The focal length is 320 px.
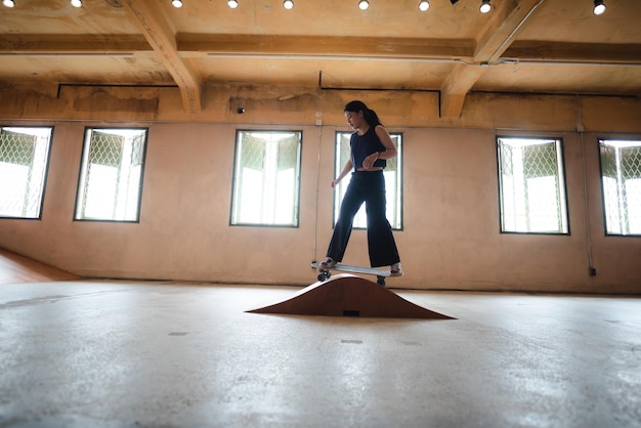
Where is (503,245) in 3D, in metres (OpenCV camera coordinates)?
(3.37, 0.58, 5.94)

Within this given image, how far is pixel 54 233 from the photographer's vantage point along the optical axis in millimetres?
6176

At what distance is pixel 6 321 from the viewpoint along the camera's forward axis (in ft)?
5.69

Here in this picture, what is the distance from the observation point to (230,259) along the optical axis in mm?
5996

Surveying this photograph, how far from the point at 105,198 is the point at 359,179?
5.77 meters

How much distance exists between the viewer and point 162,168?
6.34m

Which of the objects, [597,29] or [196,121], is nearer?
[597,29]

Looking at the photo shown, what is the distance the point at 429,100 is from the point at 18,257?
8.28 metres

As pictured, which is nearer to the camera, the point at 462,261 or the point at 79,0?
the point at 79,0

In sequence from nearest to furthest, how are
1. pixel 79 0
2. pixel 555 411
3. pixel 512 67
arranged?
pixel 555 411 < pixel 79 0 < pixel 512 67

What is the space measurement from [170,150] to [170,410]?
255 inches

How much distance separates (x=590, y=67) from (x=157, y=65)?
782 centimetres

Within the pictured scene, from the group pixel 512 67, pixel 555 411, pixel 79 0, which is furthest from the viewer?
pixel 512 67

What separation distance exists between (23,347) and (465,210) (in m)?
6.23

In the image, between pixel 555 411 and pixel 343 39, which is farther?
pixel 343 39

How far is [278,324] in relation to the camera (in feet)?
6.08

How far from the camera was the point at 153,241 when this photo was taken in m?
6.10

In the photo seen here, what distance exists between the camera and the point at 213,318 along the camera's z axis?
202 centimetres

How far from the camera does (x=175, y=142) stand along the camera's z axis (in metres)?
6.41

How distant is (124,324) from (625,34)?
7.48 metres

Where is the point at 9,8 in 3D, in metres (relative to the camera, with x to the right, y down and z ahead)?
(-4.65, -3.07, 4.82)

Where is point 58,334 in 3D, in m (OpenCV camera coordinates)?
(-1.17, 0.54, 1.44)

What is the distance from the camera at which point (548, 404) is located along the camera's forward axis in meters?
0.81
